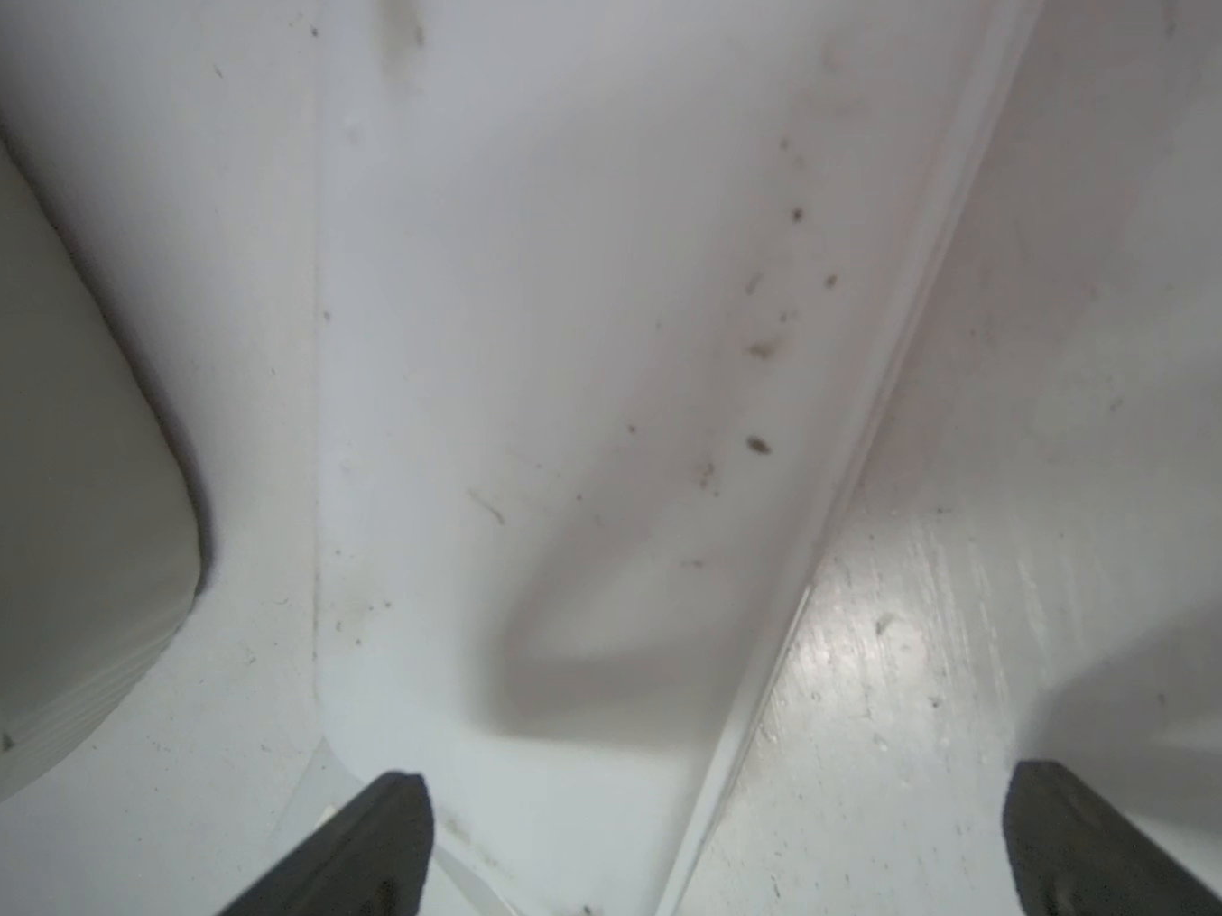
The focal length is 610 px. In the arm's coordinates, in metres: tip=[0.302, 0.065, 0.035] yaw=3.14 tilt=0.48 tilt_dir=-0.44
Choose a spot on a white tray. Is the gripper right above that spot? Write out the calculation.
White tray: pixel (661, 93)
Where the gripper would land: (740, 683)
Gap right in the image ~ -0.007 m
Gap up in the image ~ 0.092 m
Image right, in the arm's axes = (cos(yaw), sin(yaw)) = (cos(3.14), sin(3.14)) = (-1.000, 0.002)
Image up, in the arm's axes = (-sin(yaw), cos(yaw)) = (-0.002, -1.000)
Move = gap right * image right + gap up * image up = -0.007 * (-1.000, 0.002) + 0.092 * (-0.002, -1.000) = (0.007, -0.092) m
Goal = tip + move = (0.302, 0.065) + (0.007, -0.092) = (0.309, -0.027) m
Length of the move = sqrt(0.007**2 + (-0.092)**2) = 0.092 m
Lined up (within 0.02 m)? 0.092 >= 0.02, so no
